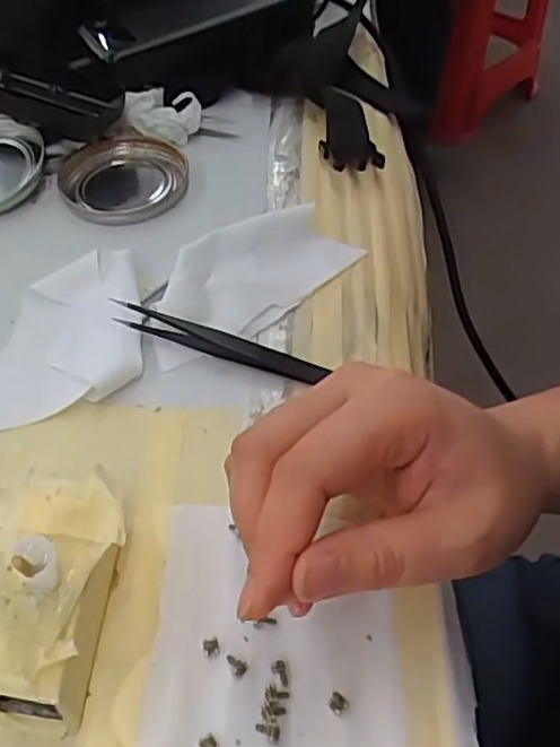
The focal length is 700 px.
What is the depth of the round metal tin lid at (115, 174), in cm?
43.4
